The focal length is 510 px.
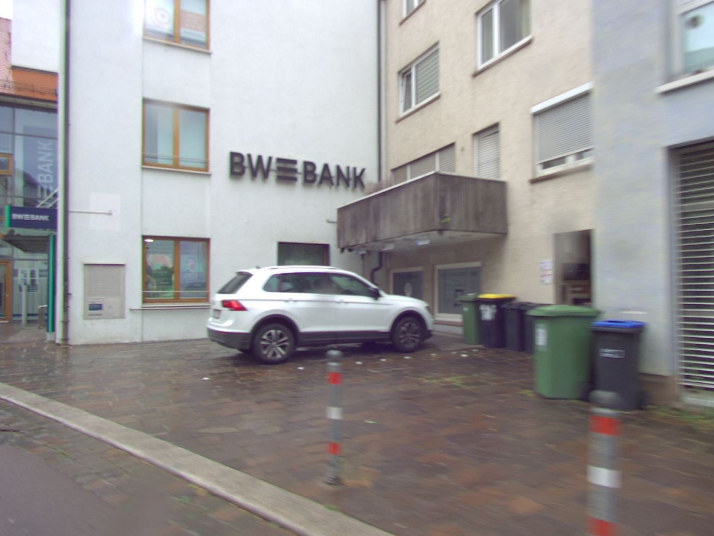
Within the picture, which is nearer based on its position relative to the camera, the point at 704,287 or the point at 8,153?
the point at 704,287

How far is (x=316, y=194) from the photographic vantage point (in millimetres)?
14504

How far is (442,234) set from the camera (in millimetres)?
10729

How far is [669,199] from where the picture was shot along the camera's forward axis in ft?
17.9

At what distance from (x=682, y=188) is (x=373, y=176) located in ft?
34.6

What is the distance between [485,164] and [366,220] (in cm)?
308

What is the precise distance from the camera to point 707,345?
17.3ft

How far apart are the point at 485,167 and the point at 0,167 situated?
66.4 feet

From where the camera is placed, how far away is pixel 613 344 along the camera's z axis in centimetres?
544

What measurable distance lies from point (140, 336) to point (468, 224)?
320 inches

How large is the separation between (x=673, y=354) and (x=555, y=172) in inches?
192

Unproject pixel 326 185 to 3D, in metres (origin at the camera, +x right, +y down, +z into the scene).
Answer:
(-0.86, -2.30, 14.65)

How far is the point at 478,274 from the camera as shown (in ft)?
37.0

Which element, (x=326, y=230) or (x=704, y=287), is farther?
(x=326, y=230)

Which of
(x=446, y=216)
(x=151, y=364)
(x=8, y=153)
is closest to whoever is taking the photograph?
(x=446, y=216)

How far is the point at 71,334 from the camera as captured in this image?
11701 millimetres

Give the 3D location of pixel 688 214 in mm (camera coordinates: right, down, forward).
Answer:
(3607, -565, 5387)

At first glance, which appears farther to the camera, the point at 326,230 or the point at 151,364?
the point at 326,230

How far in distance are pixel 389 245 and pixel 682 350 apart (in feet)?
23.7

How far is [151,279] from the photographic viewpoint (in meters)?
12.7

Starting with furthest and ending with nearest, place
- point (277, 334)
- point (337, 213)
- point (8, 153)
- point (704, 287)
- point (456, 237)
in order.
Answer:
point (8, 153) → point (337, 213) → point (456, 237) → point (277, 334) → point (704, 287)

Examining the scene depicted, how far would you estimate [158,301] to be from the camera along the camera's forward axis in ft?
41.7

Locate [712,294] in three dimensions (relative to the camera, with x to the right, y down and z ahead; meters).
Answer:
(3.78, 0.28, 5.24)
